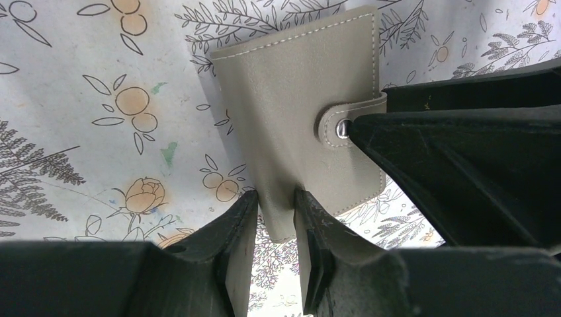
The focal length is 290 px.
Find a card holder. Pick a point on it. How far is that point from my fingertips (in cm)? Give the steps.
Where the fingertips would meet: pixel (277, 197), depth ≈ 14.9 cm
Card holder: pixel (297, 75), depth ≈ 12.2 cm
Forward = object depth - fingertip depth = 12.2 - 14.9 = -2.7 cm
Right of the fingertips ≈ 0.9 cm
Down from the fingertips ≈ -5.6 cm
Total distance = √(forward² + right² + down²) = √((-2.7)² + 0.9² + (-5.6)²) = 6.3 cm
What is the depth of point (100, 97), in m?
0.111
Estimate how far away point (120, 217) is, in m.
0.131
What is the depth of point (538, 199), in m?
0.095
